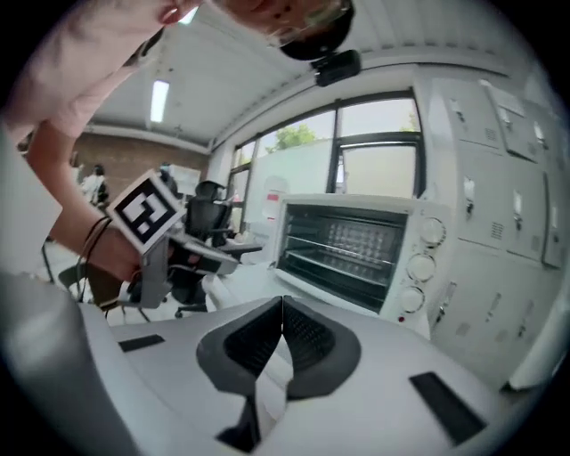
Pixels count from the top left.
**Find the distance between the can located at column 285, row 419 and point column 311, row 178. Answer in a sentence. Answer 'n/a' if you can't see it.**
n/a

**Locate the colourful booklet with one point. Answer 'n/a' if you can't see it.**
n/a

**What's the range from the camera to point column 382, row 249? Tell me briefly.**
Somewhere near 0.403 metres.

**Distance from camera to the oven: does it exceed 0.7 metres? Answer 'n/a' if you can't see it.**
no

